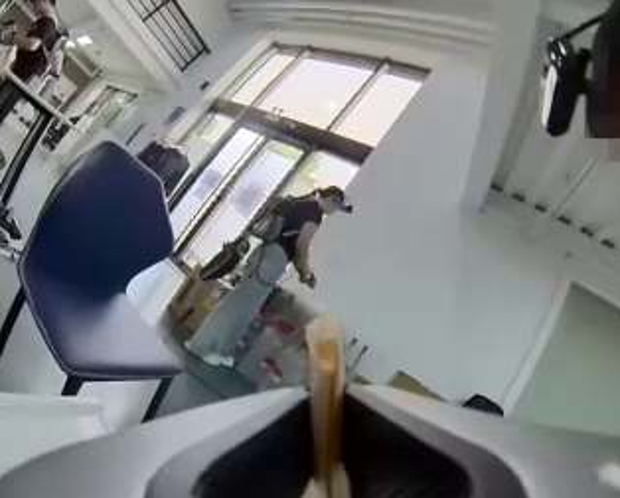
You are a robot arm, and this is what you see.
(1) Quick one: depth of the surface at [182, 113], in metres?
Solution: Roughly 4.836 metres
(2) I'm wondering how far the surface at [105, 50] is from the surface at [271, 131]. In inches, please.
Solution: Roughly 185.3 inches
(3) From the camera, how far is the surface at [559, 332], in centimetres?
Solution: Roughly 212.8 centimetres
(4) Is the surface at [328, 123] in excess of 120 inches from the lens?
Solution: Yes
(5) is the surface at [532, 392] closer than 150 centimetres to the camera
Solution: No
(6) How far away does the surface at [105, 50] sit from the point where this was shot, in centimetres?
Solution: Roughly 507.6 centimetres
